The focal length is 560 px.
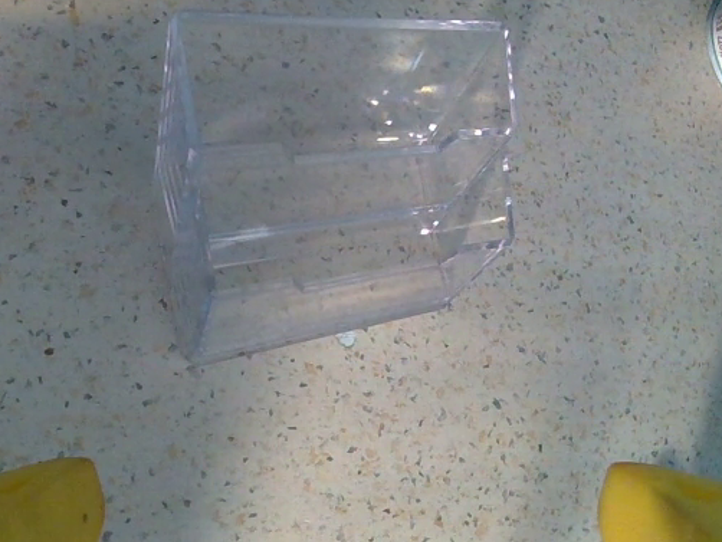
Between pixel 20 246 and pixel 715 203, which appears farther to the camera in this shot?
pixel 715 203

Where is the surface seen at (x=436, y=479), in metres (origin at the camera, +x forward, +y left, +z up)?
(0.213, -0.029, -0.080)

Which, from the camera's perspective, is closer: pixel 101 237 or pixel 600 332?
pixel 101 237

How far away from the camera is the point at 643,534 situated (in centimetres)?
8.1

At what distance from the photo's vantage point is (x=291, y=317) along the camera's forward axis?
196 millimetres

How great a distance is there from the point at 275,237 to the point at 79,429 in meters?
0.087

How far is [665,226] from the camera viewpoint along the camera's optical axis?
0.965 feet

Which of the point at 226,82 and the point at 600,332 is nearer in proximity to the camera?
the point at 226,82

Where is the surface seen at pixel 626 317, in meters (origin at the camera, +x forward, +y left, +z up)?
(0.272, -0.127, -0.022)

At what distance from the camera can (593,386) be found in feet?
0.839

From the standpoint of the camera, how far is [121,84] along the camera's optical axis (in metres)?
0.182

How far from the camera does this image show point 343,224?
0.691 feet

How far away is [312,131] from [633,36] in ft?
0.664

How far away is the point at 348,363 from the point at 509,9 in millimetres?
184

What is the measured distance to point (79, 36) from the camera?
0.584 feet

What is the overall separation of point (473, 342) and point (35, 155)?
17.1cm

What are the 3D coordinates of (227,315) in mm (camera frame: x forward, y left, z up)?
(186, 45, -15)

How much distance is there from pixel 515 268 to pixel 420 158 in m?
0.063

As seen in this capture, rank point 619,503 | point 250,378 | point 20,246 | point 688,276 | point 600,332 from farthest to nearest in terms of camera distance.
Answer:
point 688,276, point 600,332, point 250,378, point 20,246, point 619,503

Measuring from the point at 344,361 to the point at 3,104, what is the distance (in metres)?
0.137

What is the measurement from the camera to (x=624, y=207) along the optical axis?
28.3cm

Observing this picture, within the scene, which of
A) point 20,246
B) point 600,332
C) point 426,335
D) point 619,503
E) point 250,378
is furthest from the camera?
point 600,332

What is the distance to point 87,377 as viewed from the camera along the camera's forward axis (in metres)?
0.164
